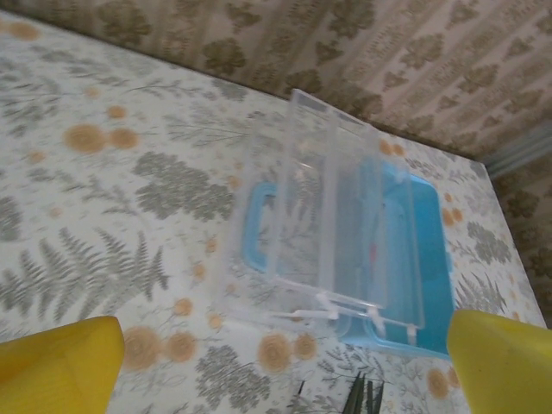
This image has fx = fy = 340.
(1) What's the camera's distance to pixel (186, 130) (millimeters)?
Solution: Approximately 452 millimeters.
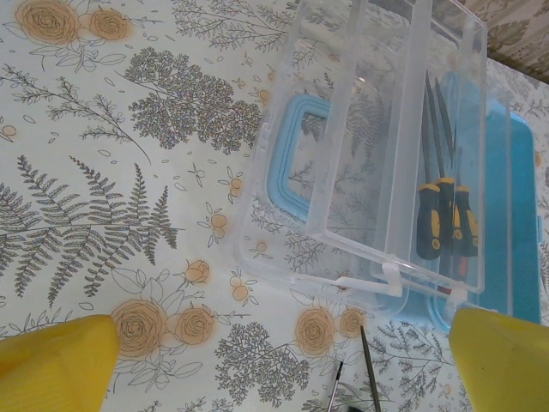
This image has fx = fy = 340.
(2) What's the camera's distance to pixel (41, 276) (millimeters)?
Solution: Approximately 215 millimeters.
